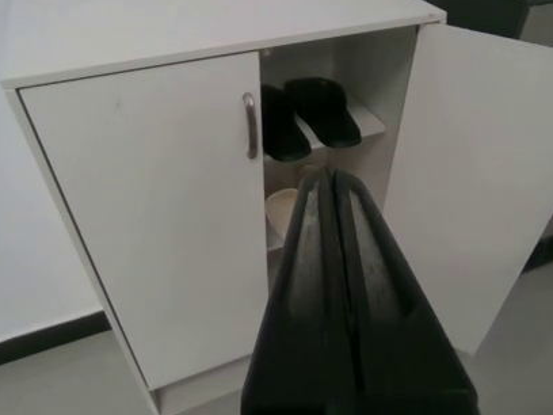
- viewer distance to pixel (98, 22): 51 cm
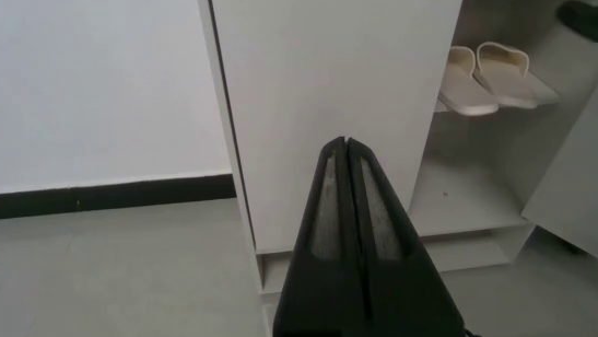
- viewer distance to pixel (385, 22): 34 cm
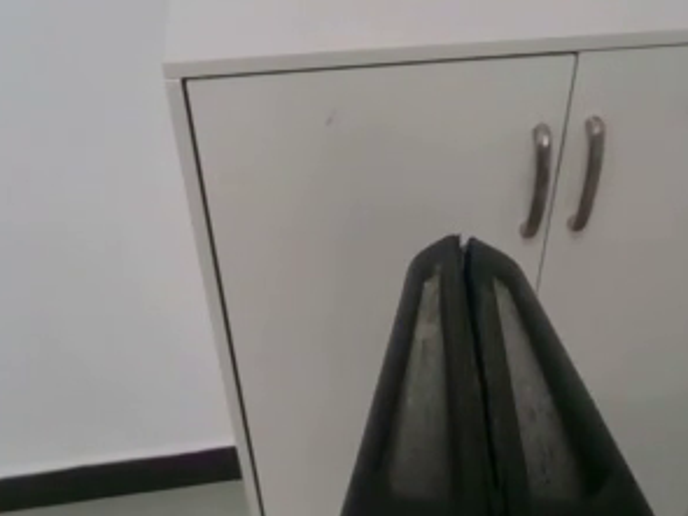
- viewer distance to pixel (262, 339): 57 cm
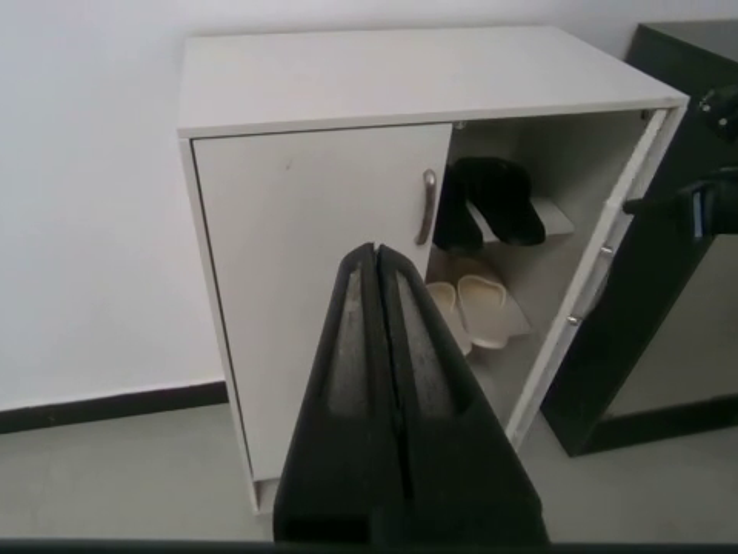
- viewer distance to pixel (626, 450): 112 cm
